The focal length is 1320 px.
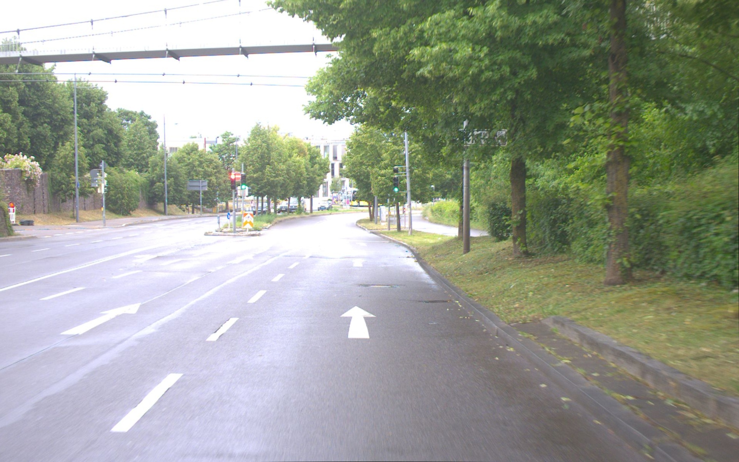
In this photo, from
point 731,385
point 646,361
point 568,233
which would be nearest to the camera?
point 731,385

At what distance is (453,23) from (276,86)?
91.0 ft

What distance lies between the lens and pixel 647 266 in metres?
18.1

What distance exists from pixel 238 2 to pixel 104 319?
2809 cm

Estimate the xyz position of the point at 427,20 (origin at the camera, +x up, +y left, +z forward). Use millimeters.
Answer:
(3713, -1098, 24022)

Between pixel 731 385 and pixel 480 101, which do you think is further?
pixel 480 101

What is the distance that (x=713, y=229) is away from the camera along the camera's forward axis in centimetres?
1468

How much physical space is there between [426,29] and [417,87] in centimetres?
312

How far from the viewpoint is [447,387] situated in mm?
11584

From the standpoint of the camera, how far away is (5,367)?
12536 millimetres

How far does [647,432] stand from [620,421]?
0.53 m

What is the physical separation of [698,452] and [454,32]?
51.6ft

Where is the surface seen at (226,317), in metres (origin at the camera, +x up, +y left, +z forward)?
(-1.27, 1.97, 18.43)

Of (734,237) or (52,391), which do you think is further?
(734,237)

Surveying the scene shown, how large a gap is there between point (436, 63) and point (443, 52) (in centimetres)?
347

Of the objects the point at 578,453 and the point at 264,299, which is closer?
the point at 578,453

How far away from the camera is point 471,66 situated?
22.4 metres

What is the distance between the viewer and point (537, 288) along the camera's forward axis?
1953cm

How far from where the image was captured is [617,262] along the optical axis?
19.6 metres

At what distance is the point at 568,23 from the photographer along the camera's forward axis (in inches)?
911

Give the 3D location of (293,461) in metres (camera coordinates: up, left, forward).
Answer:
(-1.42, 0.45, 8.01)

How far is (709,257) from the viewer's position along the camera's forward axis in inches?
586

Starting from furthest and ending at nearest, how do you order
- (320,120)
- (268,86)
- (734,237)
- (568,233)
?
(268,86)
(320,120)
(568,233)
(734,237)
